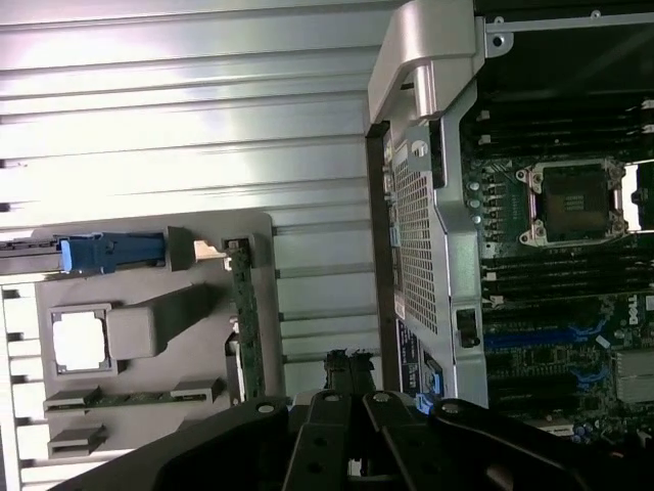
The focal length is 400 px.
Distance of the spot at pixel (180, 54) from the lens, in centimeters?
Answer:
It's 36.5cm away.
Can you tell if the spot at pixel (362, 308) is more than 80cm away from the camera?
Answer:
No
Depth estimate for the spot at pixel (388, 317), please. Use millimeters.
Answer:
That's 358mm.
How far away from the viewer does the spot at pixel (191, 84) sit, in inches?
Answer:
Roughly 14.4in.
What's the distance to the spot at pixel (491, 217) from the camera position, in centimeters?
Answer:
Its depth is about 35.3cm.
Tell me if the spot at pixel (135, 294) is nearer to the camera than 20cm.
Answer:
No
